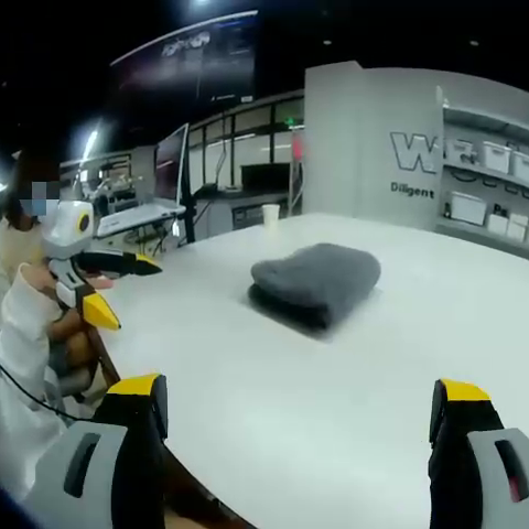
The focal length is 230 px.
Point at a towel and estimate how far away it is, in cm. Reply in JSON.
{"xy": [317, 282], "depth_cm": 32.8}
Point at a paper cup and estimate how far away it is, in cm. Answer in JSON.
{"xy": [271, 214], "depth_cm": 91.1}
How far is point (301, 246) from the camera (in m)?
0.701
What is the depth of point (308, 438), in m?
0.173
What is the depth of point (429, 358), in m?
0.258
